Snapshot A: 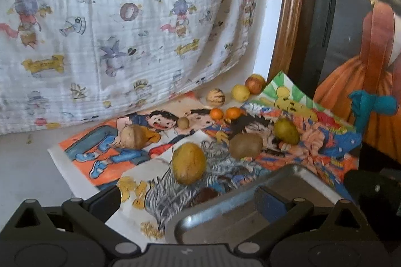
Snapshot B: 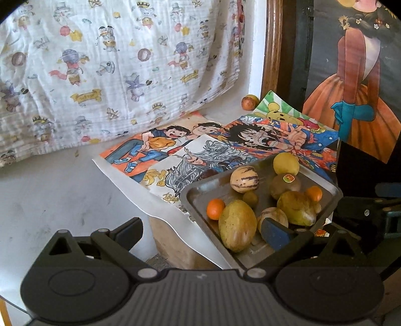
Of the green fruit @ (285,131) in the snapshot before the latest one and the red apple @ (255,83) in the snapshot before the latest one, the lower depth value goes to the green fruit.
